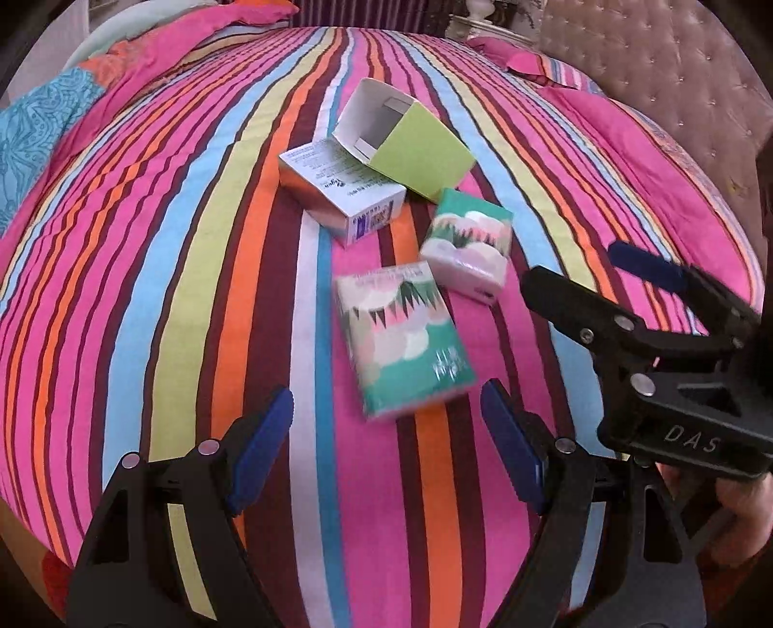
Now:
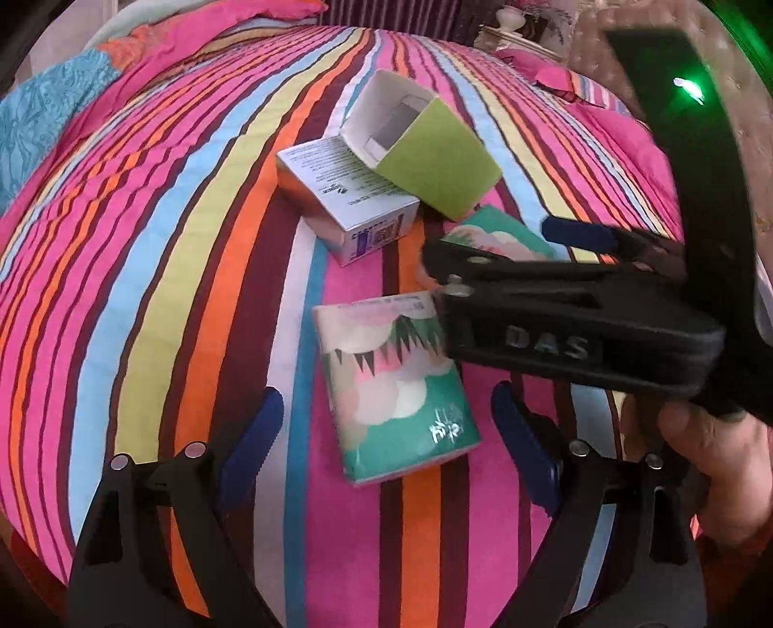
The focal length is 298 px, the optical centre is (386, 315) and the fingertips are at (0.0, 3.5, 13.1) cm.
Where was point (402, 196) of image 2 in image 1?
[391, 185]
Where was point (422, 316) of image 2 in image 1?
[421, 280]
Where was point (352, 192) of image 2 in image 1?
[349, 185]
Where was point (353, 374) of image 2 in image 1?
[368, 327]
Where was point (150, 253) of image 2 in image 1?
[169, 251]
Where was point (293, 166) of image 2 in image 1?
[296, 166]
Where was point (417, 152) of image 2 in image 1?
[402, 148]
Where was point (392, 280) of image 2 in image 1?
[388, 255]
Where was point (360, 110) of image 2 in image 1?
[348, 115]
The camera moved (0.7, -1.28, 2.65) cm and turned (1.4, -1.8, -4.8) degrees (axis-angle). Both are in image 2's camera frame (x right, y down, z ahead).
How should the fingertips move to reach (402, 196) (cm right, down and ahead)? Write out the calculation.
Same point in image 1: (391, 185)
Lens distortion: small
Corrected for the turn = (391, 185) rotated by (-1.4, 1.8, 4.8) degrees = (411, 195)
Disparity in x = 411 - 402 = 9 px, too small to triangulate
Depth by eye: about 14.5 cm
Right of the camera: about 0.8 cm
Down from the camera: about -6.1 cm
From the fingertips = (right, down, depth) - fingertips = (0.8, -6.1, 14.5) - (0.0, 3.5, 13.1) = (0.8, -9.6, 1.4) cm
Would closing now pinch that exact spot? no
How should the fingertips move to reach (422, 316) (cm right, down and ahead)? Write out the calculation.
Same point in image 1: (421, 280)
Lens distortion: small
Corrected for the turn = (421, 280) rotated by (-1.4, 1.8, 4.8) degrees = (433, 291)
Disparity in y = 291 - 316 = -25 px
Pixels from centre = 291 - 315 = -24 px
Depth = (focal length * move down - pixels from centre * move ahead) / disparity = (298 * (-1.28) - (-24) * 2.65) / (-25) = (-381.44 - (-63.6)) / (-25) = -317.84 / (-25) = 12.7 cm
Right of the camera = (x - centre x) * depth / focal length = (422 - 386) * 12.7 / 298 = 1.5 cm
Down from the camera = (y - centre y) * depth / focal length = (316 - 315) * 12.7 / 298 = 0.0 cm
From the fingertips = (right, down, depth) - fingertips = (1.5, 0.0, 12.7) - (0.0, 3.5, 13.1) = (1.5, -3.5, -0.4) cm
Would closing now pinch that exact spot? no
